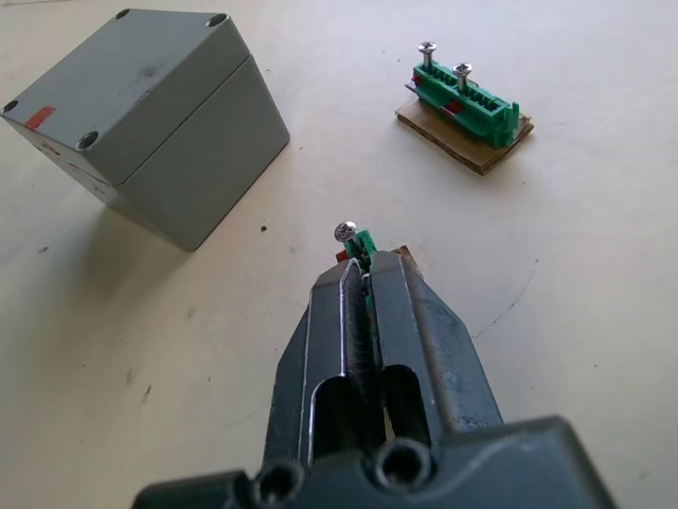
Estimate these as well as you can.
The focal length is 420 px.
Give the pixel coordinates of a grey box. Answer: column 202, row 180
Point to the lid, then give the depth in cm. Answer: column 128, row 89, 13.2 centimetres
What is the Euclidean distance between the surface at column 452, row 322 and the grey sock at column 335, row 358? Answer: I don't see any grey sock in this image.
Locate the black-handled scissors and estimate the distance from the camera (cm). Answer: I can't tell, because I don't see any black-handled scissors.
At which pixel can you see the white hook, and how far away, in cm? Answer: I'd need a view that shows the white hook, and this one doesn't.
